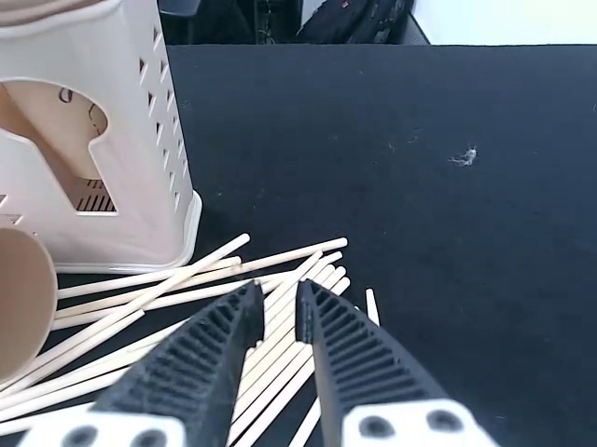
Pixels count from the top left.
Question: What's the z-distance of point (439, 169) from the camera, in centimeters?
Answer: 29.1 centimeters.

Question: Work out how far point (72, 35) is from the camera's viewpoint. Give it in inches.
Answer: 5.5 inches.

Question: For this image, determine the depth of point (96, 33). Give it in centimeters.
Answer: 14.4 centimeters.

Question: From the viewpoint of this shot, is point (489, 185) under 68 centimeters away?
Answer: Yes.

